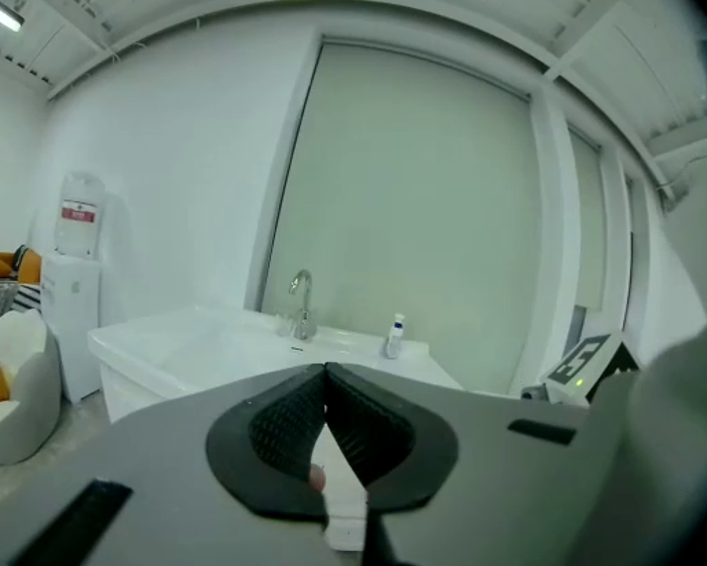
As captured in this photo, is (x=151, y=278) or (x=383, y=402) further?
(x=151, y=278)

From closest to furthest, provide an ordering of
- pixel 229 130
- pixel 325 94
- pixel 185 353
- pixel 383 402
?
1. pixel 383 402
2. pixel 185 353
3. pixel 229 130
4. pixel 325 94

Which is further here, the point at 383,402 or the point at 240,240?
the point at 240,240

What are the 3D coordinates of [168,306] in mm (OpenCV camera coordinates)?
(-878, 128, 763)

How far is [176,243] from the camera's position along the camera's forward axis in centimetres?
74.9

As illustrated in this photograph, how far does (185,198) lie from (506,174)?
1792 mm

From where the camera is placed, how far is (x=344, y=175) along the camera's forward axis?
3.124 ft

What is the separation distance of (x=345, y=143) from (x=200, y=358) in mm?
1118

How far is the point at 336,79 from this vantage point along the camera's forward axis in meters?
0.911

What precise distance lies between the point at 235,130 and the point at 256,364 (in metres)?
1.030

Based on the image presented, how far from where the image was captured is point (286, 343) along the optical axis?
0.712 m

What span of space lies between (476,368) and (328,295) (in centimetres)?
94.8

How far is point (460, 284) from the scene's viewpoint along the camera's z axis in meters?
1.045

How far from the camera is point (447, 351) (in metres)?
1.061

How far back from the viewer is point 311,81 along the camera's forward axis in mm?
898

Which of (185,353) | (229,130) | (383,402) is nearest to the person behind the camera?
(383,402)

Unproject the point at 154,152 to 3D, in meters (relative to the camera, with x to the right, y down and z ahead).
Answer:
(-1.073, -0.718, 0.697)

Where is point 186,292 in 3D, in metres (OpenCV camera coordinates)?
(-0.759, 0.055, 0.768)

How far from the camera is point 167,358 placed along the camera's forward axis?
0.365 metres

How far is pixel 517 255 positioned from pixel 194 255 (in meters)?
1.715

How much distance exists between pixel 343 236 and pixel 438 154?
2.314 feet

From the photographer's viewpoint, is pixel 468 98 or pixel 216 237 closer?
pixel 216 237

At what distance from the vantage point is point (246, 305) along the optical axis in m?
0.819
